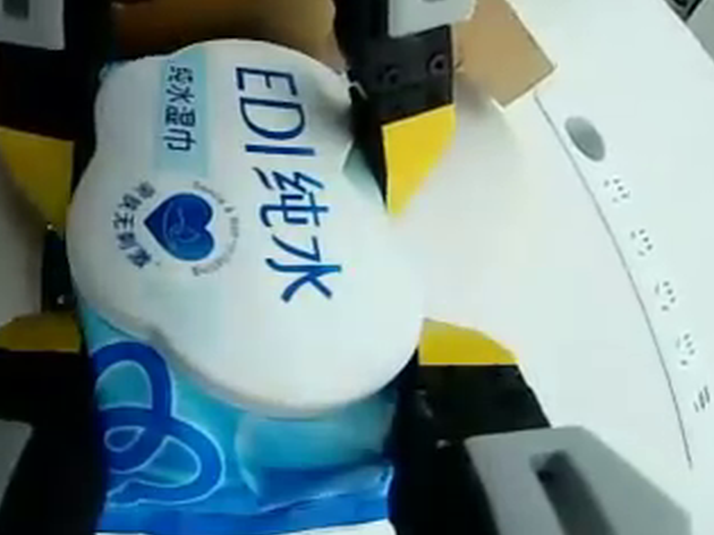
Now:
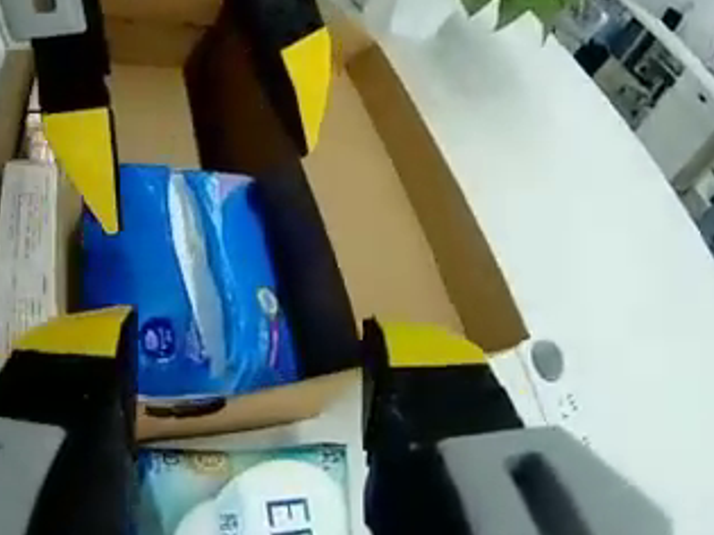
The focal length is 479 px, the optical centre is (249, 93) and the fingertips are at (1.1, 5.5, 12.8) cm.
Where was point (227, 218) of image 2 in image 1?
out of view
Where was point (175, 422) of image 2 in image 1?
[126, 9]
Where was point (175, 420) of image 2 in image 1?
[127, 7]
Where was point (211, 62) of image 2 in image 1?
out of view
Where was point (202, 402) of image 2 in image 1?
out of view
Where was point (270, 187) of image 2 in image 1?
out of view
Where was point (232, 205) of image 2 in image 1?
out of view
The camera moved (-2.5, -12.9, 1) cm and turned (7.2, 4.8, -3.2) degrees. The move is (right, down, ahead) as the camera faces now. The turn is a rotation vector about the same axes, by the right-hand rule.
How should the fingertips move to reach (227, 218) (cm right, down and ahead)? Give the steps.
Match in image 1: out of view, so can't triangulate
Depth by eye ≈ 24.0 cm
Right of the camera ≈ -1.1 cm
Down from the camera ≈ 6.5 cm
From the fingertips = (right, down, depth) − fingertips = (-1.1, 6.5, 24.0) − (1.1, 5.5, 12.8) = (-2.2, 1.0, 11.2) cm
If I closed now, would that point be between the fingertips? no
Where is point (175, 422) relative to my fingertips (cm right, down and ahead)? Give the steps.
Match in image 1: (126, 9)
Lens distortion: too large to triangulate
Depth by eye ≈ 14.6 cm
Right of the camera ≈ -2.8 cm
Down from the camera ≈ 12.3 cm
From the fingertips = (right, down, depth) − fingertips = (-2.8, 12.3, 14.6) − (1.1, 5.5, 12.8) = (-3.9, 6.8, 1.8) cm
If I closed now, would that point be between the fingertips? no
